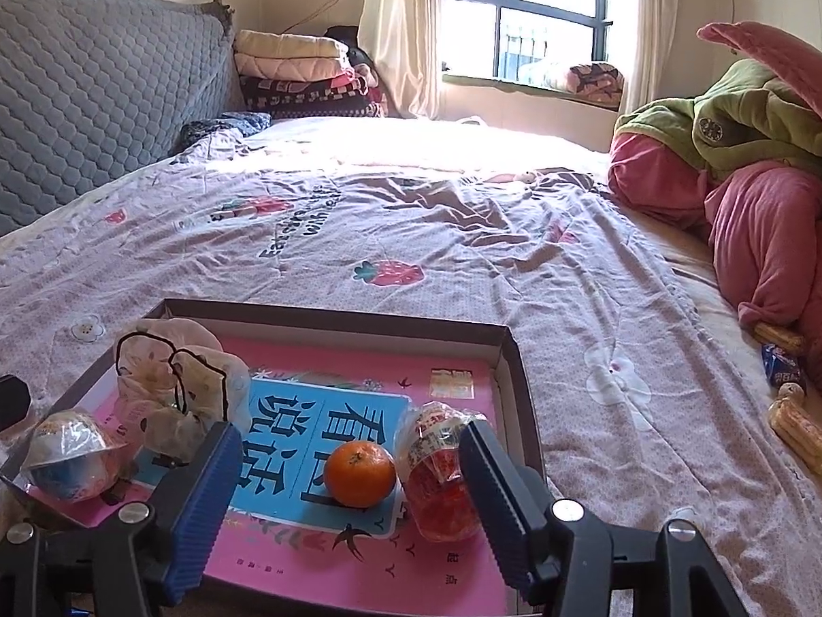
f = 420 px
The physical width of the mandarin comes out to 36 mm.
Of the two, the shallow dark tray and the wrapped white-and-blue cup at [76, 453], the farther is the shallow dark tray.
